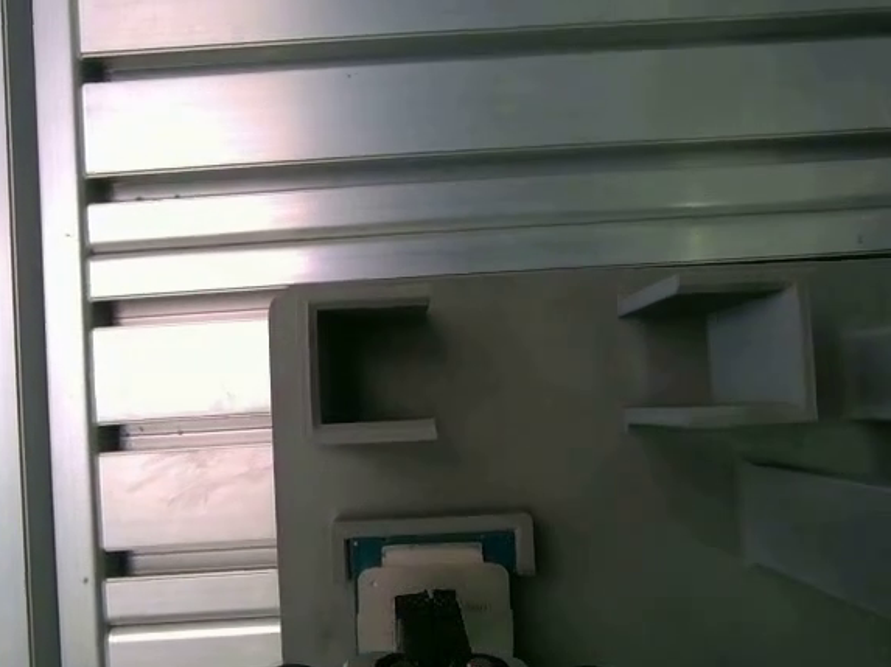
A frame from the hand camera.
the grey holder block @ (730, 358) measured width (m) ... 0.05
